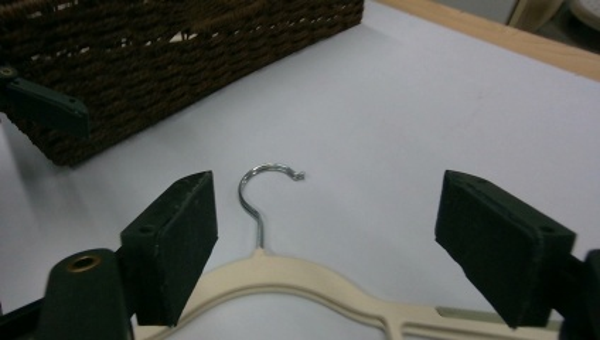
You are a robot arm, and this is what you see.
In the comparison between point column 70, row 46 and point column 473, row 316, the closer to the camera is point column 473, row 316.
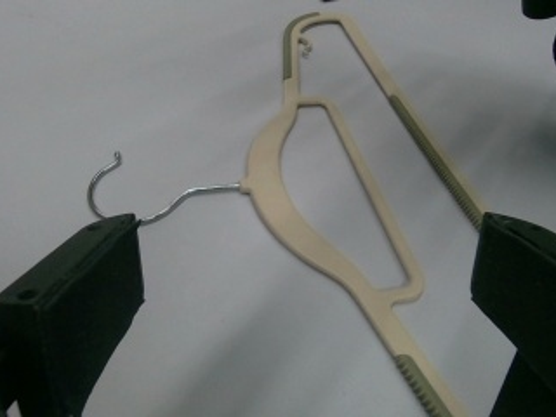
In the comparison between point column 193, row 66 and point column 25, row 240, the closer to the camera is point column 25, row 240.
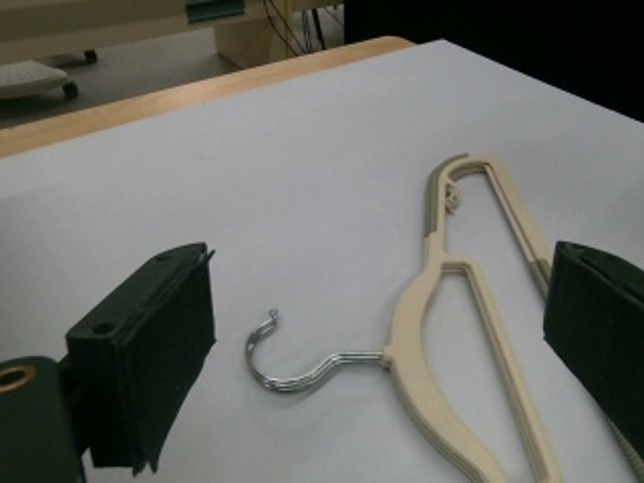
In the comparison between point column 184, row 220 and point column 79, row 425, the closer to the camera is point column 79, row 425.
